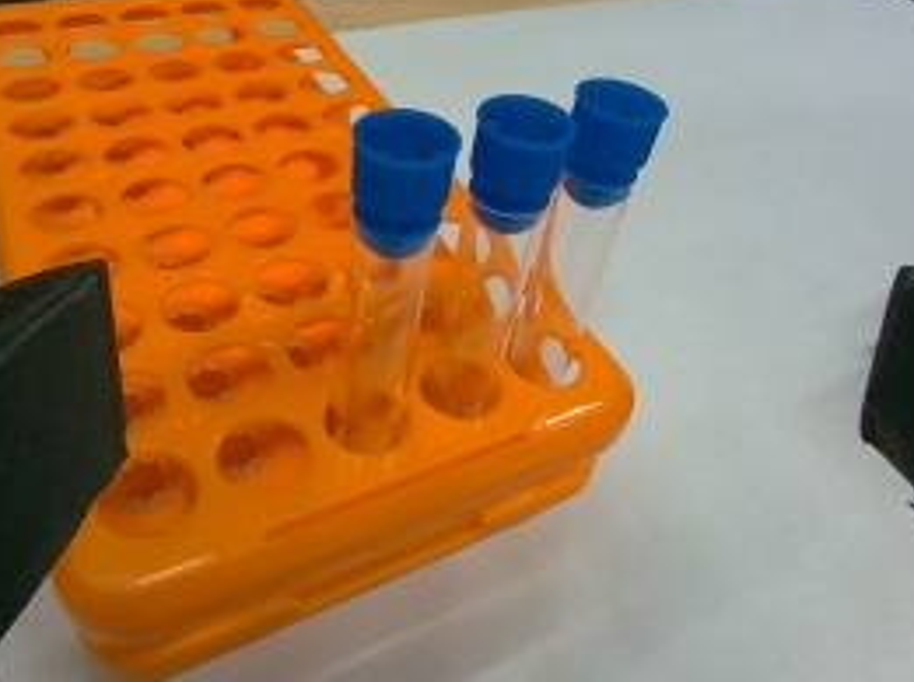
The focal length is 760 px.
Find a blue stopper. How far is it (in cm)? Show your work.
Location: (618, 113)
Edge pixels: (588, 206), (628, 86)
Apparent span = sqrt((628 - 588)^2 + (206 - 86)^2) = 126 px
Physical span ≈ 2.2 cm
Depth = focal length * physical span / apparent span = 760 * 2.2 / 126 = 13.3 cm
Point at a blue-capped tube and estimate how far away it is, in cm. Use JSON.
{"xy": [407, 141], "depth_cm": 11.8}
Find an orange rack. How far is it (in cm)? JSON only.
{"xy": [169, 103], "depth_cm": 24.5}
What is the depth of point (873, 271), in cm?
29.8
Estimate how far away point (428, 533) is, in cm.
16.4
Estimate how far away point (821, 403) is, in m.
0.243
